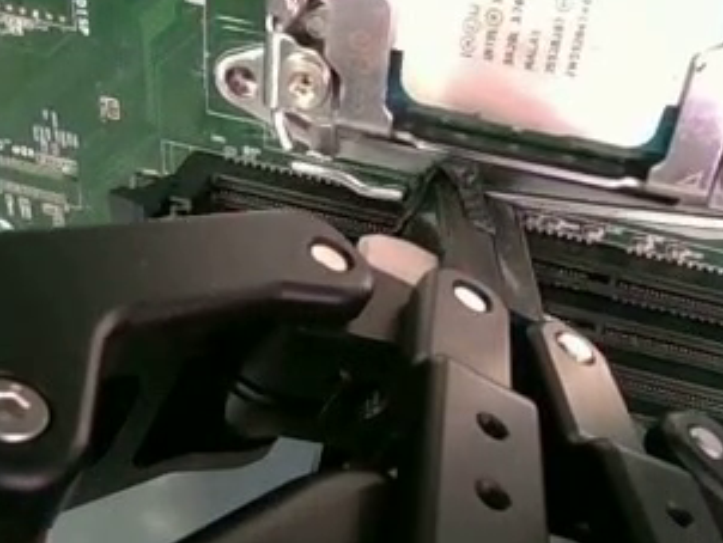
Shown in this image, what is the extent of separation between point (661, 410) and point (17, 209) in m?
0.132

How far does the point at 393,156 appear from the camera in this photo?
157 millimetres

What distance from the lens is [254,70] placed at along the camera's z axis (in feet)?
0.521

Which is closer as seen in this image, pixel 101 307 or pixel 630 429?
pixel 101 307

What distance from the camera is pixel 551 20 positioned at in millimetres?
132

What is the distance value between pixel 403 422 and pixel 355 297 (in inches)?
0.78

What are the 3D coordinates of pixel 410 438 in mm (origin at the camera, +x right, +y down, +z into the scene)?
(5, 16, 93)

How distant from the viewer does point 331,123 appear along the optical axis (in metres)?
0.154

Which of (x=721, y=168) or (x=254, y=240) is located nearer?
(x=254, y=240)

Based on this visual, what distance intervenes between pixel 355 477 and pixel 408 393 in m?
0.015

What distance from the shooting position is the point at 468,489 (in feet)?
0.270

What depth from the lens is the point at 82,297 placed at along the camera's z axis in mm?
88

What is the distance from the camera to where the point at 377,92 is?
14.7cm

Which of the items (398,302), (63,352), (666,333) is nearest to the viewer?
(63,352)

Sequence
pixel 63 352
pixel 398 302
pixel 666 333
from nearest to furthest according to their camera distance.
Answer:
pixel 63 352, pixel 398 302, pixel 666 333

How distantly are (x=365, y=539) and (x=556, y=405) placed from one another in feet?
0.127

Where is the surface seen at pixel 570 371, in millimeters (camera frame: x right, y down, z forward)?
(27, 13, 121)

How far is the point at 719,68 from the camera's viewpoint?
0.130m

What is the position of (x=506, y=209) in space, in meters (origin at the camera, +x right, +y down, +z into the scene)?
(0.024, -0.010, 0.154)

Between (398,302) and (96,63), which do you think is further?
(96,63)

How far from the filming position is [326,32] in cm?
14.4

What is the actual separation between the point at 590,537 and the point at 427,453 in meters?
0.025

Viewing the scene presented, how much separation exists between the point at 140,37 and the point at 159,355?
8.3 centimetres
